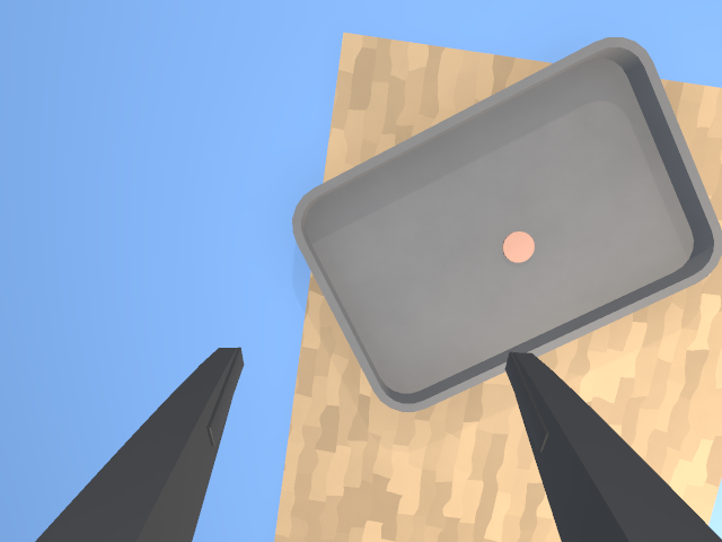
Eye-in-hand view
The estimated distance from the spot at column 381, row 28 to the tray at column 490, row 182 is one hundred twenty-two millimetres.
The distance between the lens and the spot at column 412, row 334 is two hundred eighty-five millimetres.
The tray at column 490, row 182 sits two hundred seventy-two millimetres from the camera.
By my estimate, the coin at column 518, row 246 is two hundred seventy-four millimetres from the camera.
Along the camera's viewing axis, the spot at column 604, row 98 is two hundred sixty-three millimetres out.
The camera depth at the spot at column 501, row 226 is two hundred seventy-five millimetres.
The spot at column 381, row 28 sits two hundred sixty-seven millimetres from the camera.
The depth of the spot at column 457, row 251 is two hundred seventy-eight millimetres.
